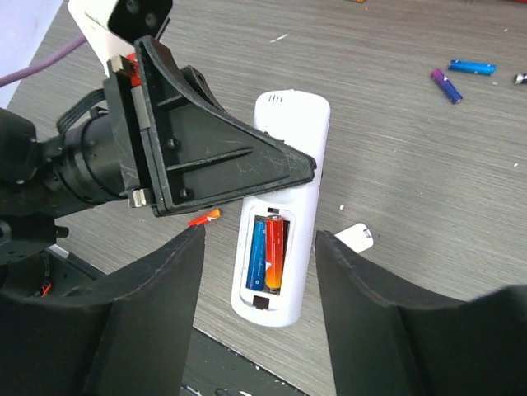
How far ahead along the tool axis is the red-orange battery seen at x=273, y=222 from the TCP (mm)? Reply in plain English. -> Along the tool axis, the red-orange battery sits beyond the tool tip by 23 millimetres.
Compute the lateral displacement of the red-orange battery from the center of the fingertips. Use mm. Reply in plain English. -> The sideways correction needed to align the end effector with the red-orange battery is 8 millimetres right.
